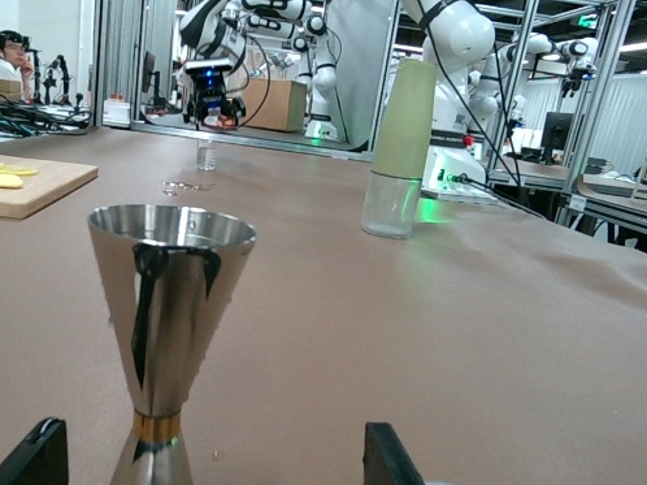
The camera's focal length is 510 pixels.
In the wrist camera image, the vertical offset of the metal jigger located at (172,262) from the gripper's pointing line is 60mm up.
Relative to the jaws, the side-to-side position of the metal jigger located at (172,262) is 9mm to the left.
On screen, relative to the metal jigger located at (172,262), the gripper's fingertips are lower.
